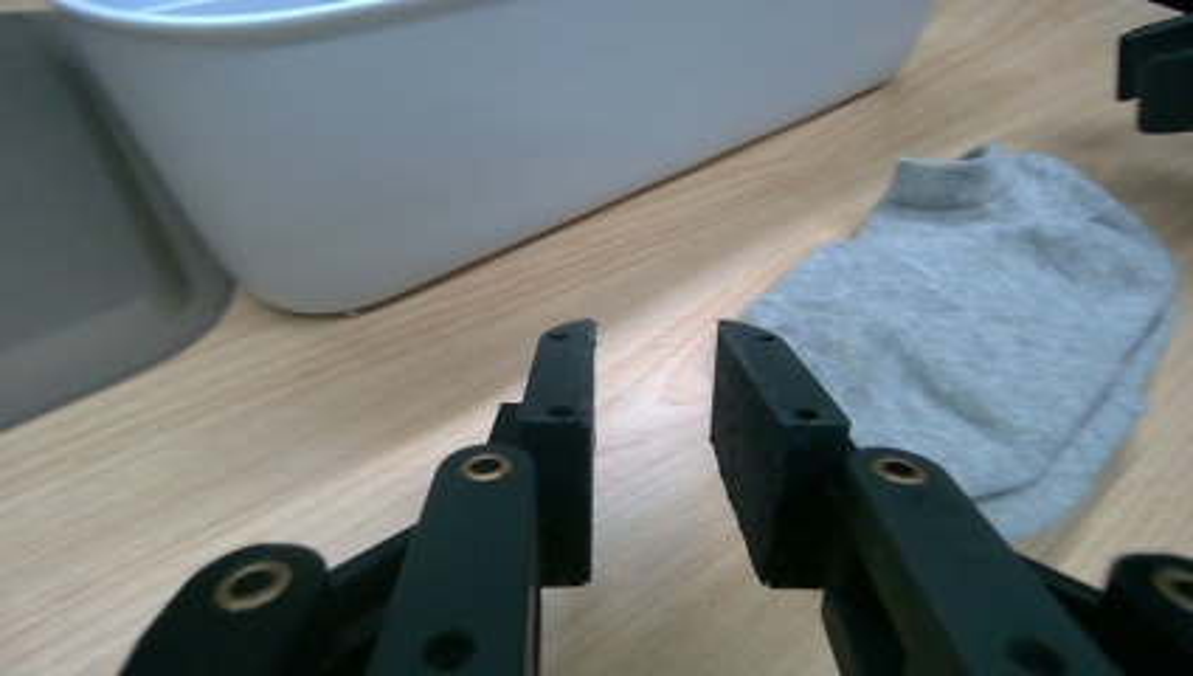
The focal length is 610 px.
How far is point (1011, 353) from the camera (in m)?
0.150
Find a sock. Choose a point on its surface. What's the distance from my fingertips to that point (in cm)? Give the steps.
Where the fingertips would meet: at (648, 379), depth: about 11.4 cm
Sock: at (986, 325), depth: about 15.6 cm
Forward = object depth - fingertip depth = 15.6 - 11.4 = 4.2 cm
Right of the fingertips: about 9.0 cm
Down from the fingertips: about -1.1 cm
Total distance = sqrt(forward^2 + right^2 + down^2) = sqrt(4.2^2 + 9.0^2 + (-1.1)^2) = 10.0 cm
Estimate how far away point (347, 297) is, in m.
0.157
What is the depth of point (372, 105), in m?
0.124
